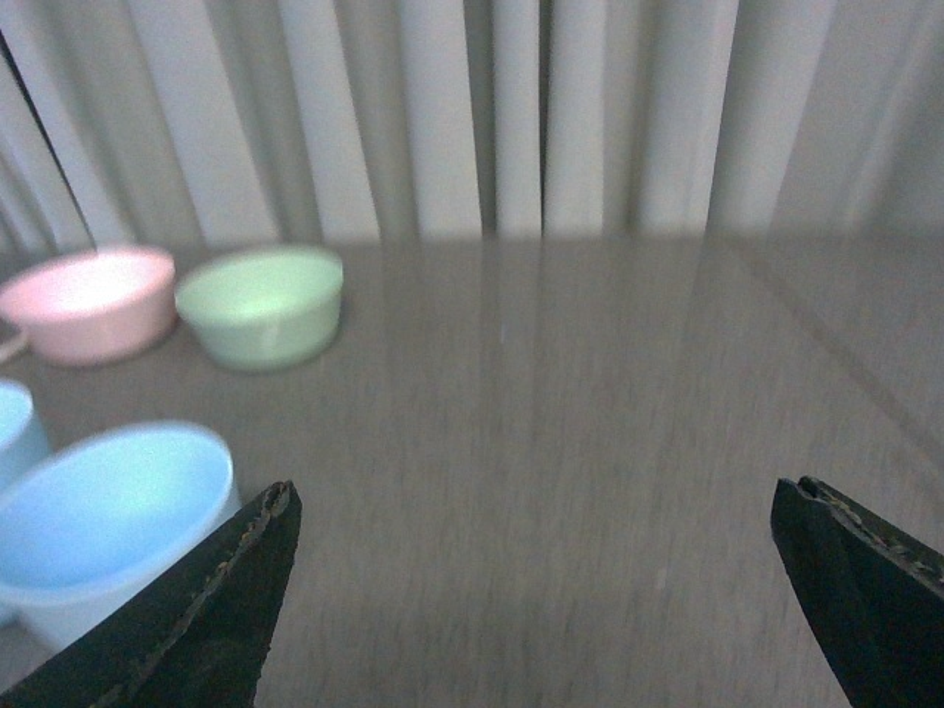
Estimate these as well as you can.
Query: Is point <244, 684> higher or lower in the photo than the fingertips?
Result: Lower.
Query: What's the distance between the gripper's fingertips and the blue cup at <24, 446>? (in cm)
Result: Around 23.8 centimeters.
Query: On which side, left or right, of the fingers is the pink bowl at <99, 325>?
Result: Left.
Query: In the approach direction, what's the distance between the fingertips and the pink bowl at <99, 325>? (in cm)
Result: Around 28.7 centimeters.
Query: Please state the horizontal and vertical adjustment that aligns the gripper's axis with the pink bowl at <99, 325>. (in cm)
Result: 26.9 centimeters to the left and 11.2 centimeters down.
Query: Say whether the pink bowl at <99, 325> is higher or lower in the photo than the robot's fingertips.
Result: Higher.
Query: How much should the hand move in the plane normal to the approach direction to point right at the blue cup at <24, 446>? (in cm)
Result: 19.3 centimeters to the left and 8.1 centimeters down.
